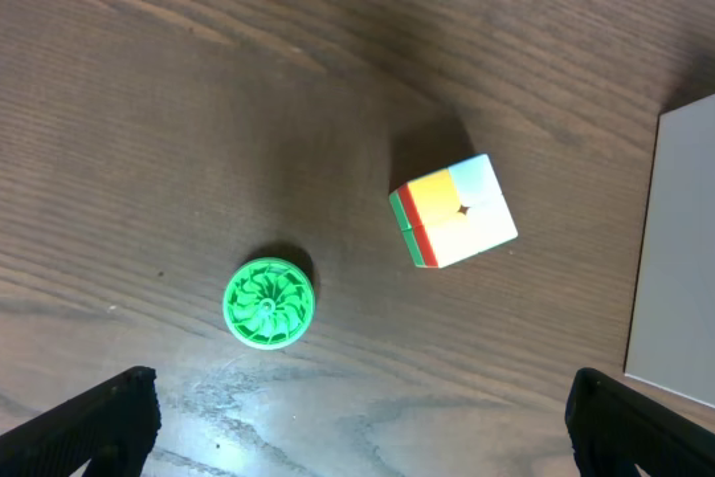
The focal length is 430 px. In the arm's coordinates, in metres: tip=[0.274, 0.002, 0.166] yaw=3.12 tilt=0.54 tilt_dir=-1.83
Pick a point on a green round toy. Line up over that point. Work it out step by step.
Green round toy: pixel (269, 301)
Going straight down, the gripper lands at: (315, 312)
Error right in the picture ≈ -0.027 m
Error up in the picture ≈ 0.008 m
Picture right, in the arm's axes = (cos(yaw), sin(yaw)) = (cos(3.12), sin(3.12)) = (-1.000, 0.022)
Picture up, in the arm's axes = (-sin(yaw), cos(yaw)) = (-0.022, -1.000)
Move = error right × picture right + error up × picture up = -0.027 × (-1.000, 0.022) + 0.008 × (-0.022, -1.000) = (0.027, -0.009) m
New position = tip + move = (0.274, 0.002) + (0.027, -0.009) = (0.301, -0.007) m
Distance to move = √(0.027² + (-0.009)²) = 0.028 m
Already lined up (within 0.02 m)? 0.028 ≥ 0.02, so no
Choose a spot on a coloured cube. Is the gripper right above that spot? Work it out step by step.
Coloured cube: pixel (454, 211)
Going straight down, the gripper lands at: (315, 312)
Error right in the picture ≈ 0.071 m
Error up in the picture ≈ 0.059 m
Picture right, in the arm's axes = (cos(yaw), sin(yaw)) = (cos(3.12), sin(3.12)) = (-1.000, 0.022)
Picture up, in the arm's axes = (-sin(yaw), cos(yaw)) = (-0.022, -1.000)
Move = error right × picture right + error up × picture up = 0.071 × (-1.000, 0.022) + 0.059 × (-0.022, -1.000) = (-0.072, -0.057) m
New position = tip + move = (0.274, 0.002) + (-0.072, -0.057) = (0.202, -0.055) m
Distance to move = √((-0.072)² + (-0.057)²) = 0.092 m
Lined up (within 0.02 m)? 0.092 ≥ 0.02, so no
